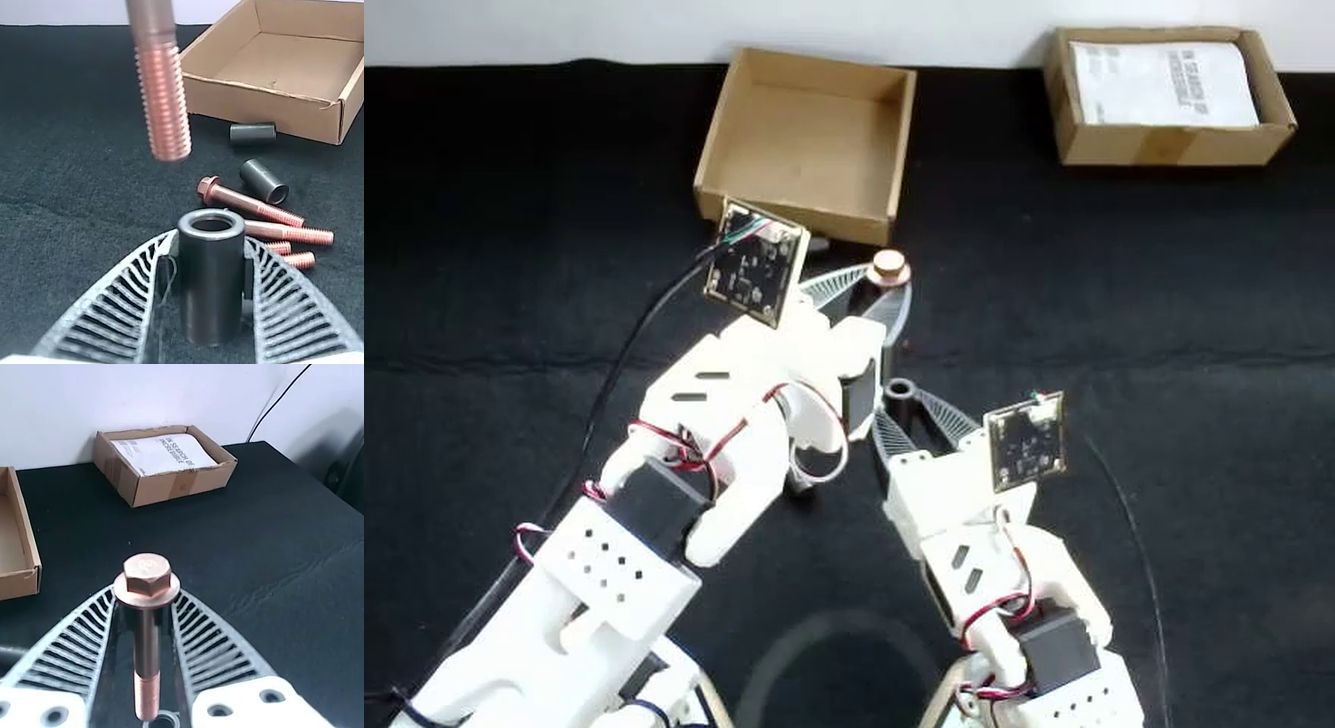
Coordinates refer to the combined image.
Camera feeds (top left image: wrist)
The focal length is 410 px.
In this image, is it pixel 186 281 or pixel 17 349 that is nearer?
pixel 186 281

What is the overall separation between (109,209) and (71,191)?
0.148 feet

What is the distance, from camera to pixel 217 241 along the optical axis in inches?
4.59

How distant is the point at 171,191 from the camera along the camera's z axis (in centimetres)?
31.2

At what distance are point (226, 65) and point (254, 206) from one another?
0.654 ft

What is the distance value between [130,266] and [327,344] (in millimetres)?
54

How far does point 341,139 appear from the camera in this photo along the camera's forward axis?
0.306 meters

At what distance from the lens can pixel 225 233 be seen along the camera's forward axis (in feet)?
0.391

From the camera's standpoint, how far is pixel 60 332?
9.0 cm

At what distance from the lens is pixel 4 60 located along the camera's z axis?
0.558m

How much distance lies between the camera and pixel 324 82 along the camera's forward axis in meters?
0.359

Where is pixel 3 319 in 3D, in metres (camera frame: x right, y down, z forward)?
(-0.110, 0.085, 0.268)

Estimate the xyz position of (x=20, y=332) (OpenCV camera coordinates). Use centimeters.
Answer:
(-9.6, 9.0, 25.7)

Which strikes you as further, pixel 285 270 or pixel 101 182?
pixel 101 182

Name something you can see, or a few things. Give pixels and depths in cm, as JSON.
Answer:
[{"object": "box", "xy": [294, 55], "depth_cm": 40.2}, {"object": "dark sleeve", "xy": [210, 281], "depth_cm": 12.1}]

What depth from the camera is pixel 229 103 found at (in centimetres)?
33.9

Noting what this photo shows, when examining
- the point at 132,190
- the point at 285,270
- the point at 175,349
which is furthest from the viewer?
the point at 132,190

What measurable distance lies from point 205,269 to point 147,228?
0.173m
